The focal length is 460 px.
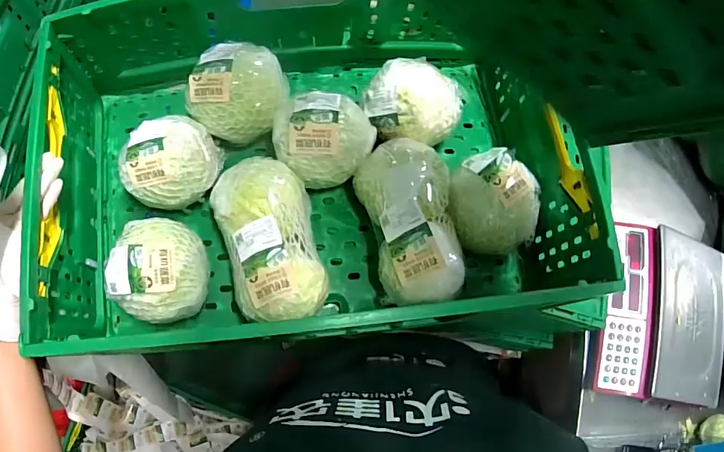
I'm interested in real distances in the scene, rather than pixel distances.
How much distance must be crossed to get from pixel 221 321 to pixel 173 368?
34.72 inches

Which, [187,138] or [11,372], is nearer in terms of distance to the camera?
[11,372]

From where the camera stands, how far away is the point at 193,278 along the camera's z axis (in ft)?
1.587

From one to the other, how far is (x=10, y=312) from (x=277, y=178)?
0.315 meters

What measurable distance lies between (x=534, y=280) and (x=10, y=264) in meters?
0.628

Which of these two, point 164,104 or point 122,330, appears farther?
point 164,104

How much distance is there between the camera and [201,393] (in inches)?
50.27

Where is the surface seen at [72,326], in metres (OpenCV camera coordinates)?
(-0.321, 0.107, 0.434)

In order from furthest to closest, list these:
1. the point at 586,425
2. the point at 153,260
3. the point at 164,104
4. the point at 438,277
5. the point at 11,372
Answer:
the point at 586,425 > the point at 164,104 > the point at 438,277 > the point at 153,260 > the point at 11,372

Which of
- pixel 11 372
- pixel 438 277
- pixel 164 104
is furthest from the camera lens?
pixel 164 104

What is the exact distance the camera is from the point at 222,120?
529 mm

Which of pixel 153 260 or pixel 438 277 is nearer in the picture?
pixel 153 260

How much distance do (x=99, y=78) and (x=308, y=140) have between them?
1.056 feet

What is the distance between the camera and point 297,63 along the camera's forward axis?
0.650 m

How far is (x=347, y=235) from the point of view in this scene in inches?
24.18

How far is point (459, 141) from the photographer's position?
0.674 meters

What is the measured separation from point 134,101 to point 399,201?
41.5 centimetres

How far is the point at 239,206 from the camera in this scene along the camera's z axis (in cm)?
50.1

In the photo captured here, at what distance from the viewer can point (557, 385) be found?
133.2 centimetres

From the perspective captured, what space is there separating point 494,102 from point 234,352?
0.989 meters

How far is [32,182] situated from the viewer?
0.363 meters

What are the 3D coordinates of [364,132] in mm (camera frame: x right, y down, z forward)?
(6, -113, 558)

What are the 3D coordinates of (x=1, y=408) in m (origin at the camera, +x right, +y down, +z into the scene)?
(-0.316, 0.157, 0.294)
